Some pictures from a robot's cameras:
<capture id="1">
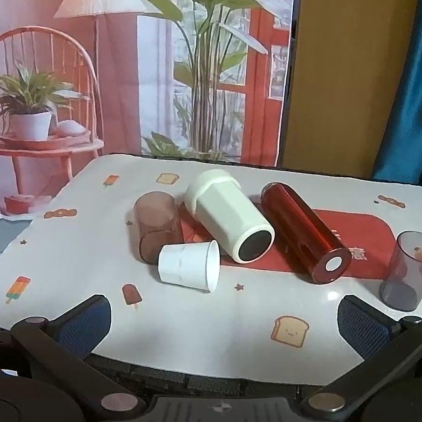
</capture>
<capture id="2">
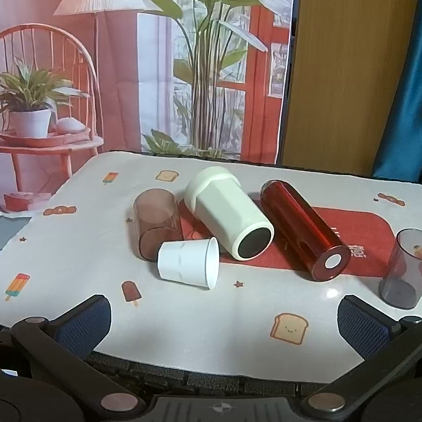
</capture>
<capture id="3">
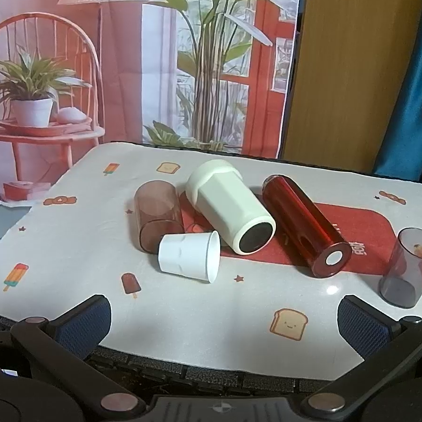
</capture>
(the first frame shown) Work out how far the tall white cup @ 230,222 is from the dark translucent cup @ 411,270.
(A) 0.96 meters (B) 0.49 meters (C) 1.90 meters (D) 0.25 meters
(D) 0.25 meters
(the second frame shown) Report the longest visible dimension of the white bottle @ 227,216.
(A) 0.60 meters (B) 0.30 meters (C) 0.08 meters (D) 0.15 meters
(D) 0.15 meters
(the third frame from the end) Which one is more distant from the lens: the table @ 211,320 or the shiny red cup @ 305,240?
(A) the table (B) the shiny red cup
(B) the shiny red cup
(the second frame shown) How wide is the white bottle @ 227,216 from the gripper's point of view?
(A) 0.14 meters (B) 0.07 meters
(B) 0.07 meters
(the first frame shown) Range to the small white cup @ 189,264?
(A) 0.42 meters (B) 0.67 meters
(A) 0.42 meters
